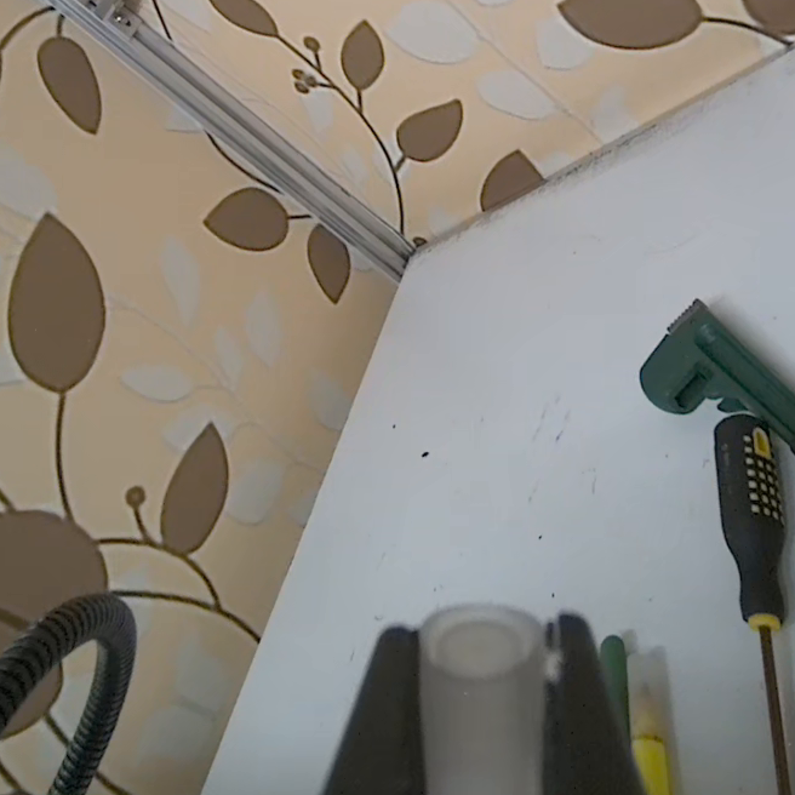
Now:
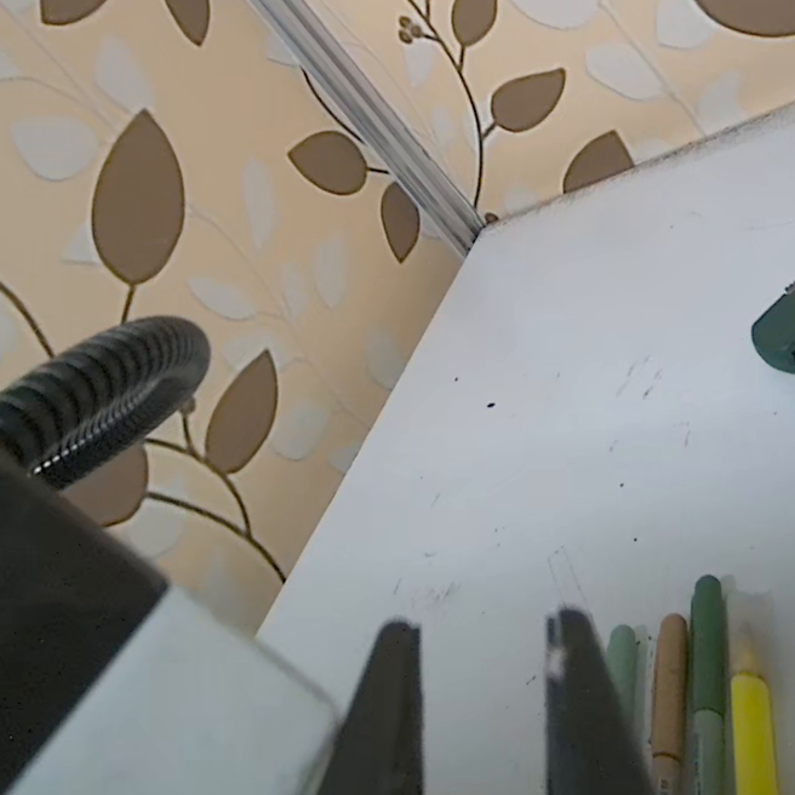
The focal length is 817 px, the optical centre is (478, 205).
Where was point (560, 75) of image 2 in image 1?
[456, 106]
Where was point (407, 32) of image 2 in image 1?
[303, 83]
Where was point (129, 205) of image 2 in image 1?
[45, 314]
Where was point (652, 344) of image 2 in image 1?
[561, 383]
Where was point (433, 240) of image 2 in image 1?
[365, 273]
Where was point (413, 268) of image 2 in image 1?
[349, 305]
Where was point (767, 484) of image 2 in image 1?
[661, 531]
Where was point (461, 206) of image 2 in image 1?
[387, 235]
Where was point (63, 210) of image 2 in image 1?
out of view
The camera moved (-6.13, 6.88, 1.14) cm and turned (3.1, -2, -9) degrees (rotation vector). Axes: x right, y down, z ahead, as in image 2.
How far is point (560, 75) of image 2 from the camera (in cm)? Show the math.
Same point in image 1: (456, 106)
Lens distortion: small, but non-square pixels can throw off triangulation
Estimated depth: about 78.5 cm
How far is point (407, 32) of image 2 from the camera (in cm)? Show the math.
Same point in image 1: (303, 83)
Lens distortion: small, but non-square pixels can throw off triangulation
Estimated depth: about 83.3 cm
